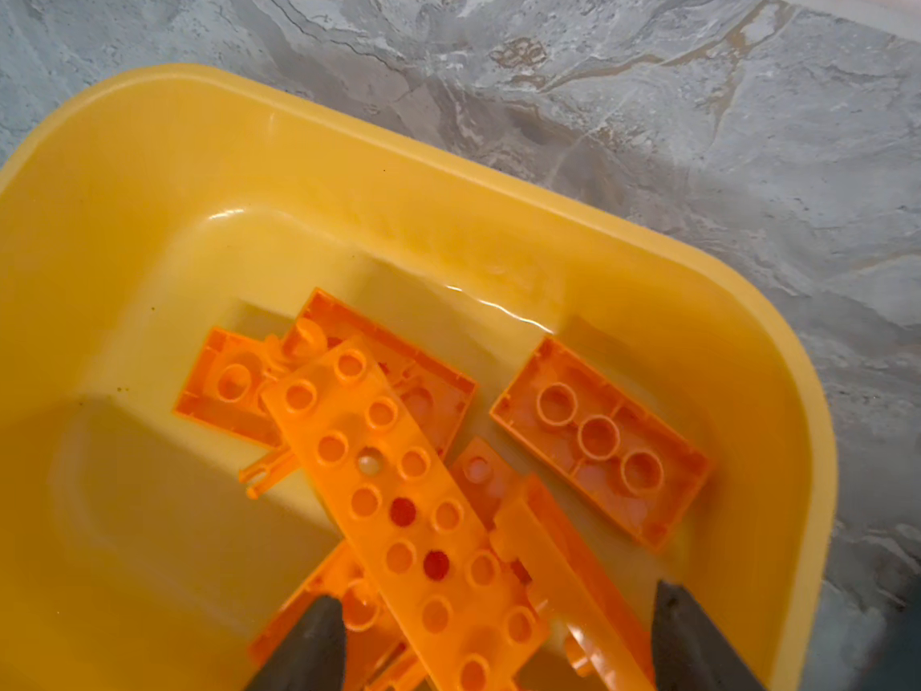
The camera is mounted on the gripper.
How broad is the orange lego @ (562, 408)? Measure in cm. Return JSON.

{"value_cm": 3.1}

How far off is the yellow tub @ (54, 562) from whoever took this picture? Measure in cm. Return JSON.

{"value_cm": 17.6}

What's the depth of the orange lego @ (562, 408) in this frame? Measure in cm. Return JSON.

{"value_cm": 17.4}

